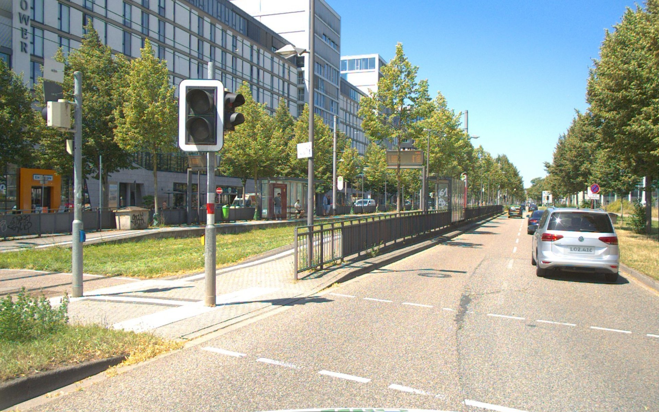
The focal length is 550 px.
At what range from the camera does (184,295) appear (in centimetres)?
939

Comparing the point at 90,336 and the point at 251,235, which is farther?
the point at 251,235

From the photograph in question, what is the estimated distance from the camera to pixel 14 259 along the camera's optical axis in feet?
49.1

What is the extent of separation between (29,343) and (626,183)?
159 feet

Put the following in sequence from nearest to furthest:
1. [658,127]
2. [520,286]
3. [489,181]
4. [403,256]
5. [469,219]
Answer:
[520,286]
[403,256]
[658,127]
[469,219]
[489,181]

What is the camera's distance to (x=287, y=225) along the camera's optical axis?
32.5m

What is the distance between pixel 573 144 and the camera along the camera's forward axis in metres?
75.3

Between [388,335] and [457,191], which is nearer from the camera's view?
[388,335]

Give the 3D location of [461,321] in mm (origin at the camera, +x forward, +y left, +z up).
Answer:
(7813, -1782, -1599)

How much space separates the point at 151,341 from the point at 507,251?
692 inches

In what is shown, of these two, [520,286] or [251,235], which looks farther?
[251,235]

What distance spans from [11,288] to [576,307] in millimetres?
9991

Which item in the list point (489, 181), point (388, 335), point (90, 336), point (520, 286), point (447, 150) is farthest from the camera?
point (489, 181)

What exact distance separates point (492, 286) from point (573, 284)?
2123 mm

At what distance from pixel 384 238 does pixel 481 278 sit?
4.55 meters

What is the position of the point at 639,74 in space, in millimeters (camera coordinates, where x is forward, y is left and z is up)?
(25643, -14097, 5647)

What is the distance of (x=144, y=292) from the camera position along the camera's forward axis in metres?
9.91

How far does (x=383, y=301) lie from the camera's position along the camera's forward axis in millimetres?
9281

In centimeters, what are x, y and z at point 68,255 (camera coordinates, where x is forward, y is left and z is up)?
(1613, 775, -147)

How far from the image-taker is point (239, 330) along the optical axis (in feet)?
22.3

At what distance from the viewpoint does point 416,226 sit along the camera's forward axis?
20716 mm

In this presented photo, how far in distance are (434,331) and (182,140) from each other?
23379 millimetres

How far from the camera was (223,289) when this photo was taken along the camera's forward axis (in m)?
10.1
